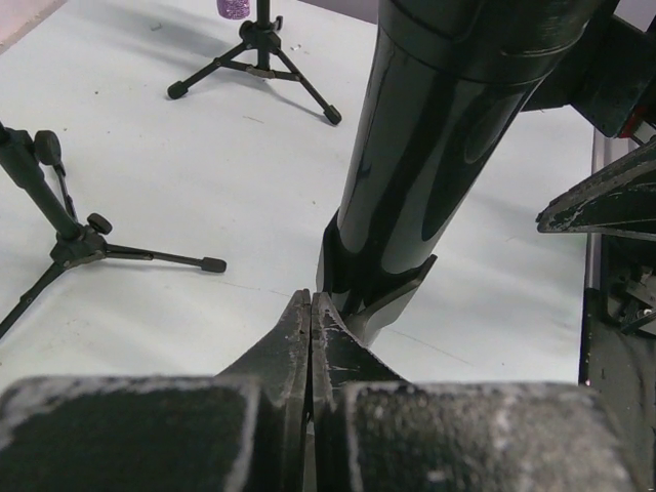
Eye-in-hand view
camera-to-spot at [133, 50] distance (inches)	21.3
line length the spot at [466, 338] to the spot at [503, 268] (inches)	3.5
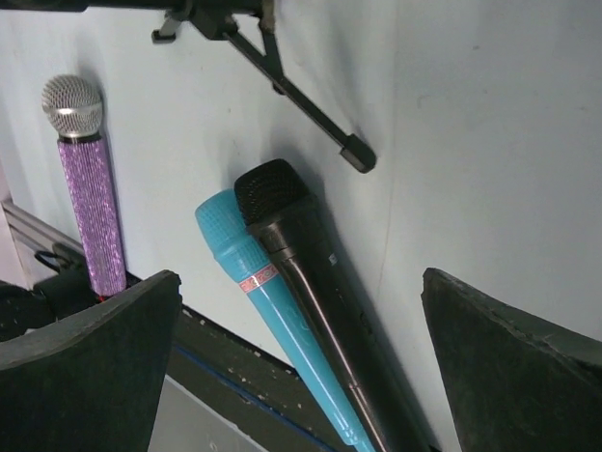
camera-to-spot at [149, 20] distance (inches)	12.7
line length the spot at [498, 102] to the spot at [68, 115] (inches)	14.1
